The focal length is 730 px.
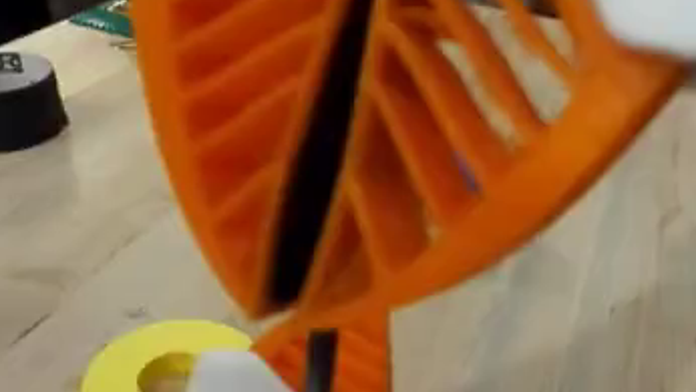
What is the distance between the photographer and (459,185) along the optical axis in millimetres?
113

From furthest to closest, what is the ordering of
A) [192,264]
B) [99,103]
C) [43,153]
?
[99,103] → [43,153] → [192,264]

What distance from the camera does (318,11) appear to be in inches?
4.89

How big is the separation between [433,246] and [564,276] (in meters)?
0.389

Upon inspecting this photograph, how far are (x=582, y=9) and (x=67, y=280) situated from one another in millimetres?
416

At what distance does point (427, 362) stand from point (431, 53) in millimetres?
309

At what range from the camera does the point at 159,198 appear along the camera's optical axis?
0.538 metres

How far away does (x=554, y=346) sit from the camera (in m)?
0.415

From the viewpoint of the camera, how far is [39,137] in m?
0.601

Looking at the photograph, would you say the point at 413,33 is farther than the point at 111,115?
No

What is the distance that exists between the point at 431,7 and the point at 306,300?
5.2 cm

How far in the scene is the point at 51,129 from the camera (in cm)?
61.0

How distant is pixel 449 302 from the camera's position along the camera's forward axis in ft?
1.465

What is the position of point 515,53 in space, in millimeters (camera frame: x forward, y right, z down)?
(818, 187, -157)

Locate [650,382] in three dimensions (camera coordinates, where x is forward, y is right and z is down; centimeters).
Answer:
(39.3, 16.9, 10.4)

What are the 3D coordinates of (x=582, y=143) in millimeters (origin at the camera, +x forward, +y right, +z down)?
(100, 32, -7)

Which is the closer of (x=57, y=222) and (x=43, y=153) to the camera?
(x=57, y=222)

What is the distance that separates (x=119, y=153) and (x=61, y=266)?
0.151 metres

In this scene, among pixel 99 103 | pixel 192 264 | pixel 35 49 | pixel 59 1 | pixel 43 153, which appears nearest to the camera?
pixel 192 264

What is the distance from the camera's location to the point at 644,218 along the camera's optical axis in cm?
54.1

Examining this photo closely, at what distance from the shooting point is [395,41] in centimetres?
11.4

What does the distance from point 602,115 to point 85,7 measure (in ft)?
9.277

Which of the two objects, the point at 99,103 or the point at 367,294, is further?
the point at 99,103
